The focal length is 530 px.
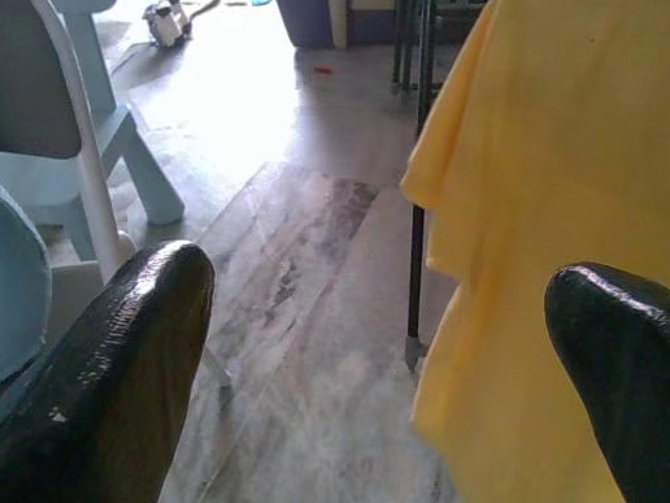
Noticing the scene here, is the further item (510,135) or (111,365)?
(510,135)

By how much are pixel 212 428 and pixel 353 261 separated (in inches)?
15.15

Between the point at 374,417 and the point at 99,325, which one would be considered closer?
the point at 99,325

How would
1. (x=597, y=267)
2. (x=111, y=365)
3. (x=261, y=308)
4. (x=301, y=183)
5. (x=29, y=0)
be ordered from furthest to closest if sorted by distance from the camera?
(x=301, y=183) > (x=261, y=308) > (x=29, y=0) > (x=597, y=267) > (x=111, y=365)

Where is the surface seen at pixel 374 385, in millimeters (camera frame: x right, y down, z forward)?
(63, 212, 836)

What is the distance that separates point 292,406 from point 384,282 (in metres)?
0.28

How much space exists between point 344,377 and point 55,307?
478 mm

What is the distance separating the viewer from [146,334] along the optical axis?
70 millimetres

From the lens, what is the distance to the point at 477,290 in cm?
43.5

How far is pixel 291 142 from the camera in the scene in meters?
1.24

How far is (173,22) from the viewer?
1559mm

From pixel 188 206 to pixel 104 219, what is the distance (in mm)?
710

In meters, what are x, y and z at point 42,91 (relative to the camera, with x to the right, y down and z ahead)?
(-0.199, -0.109, 0.360)

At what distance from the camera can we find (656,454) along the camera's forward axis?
0.07m

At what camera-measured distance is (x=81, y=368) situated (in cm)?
6.2

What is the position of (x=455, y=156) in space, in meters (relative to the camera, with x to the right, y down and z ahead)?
(0.090, -0.071, 0.391)

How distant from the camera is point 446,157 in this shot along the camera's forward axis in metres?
0.40

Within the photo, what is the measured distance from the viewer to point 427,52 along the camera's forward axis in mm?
660

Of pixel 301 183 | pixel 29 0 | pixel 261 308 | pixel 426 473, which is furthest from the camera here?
pixel 301 183

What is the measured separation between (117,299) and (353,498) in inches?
29.01

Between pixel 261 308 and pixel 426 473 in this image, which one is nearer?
pixel 426 473

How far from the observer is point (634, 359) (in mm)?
74

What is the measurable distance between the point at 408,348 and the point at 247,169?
568mm
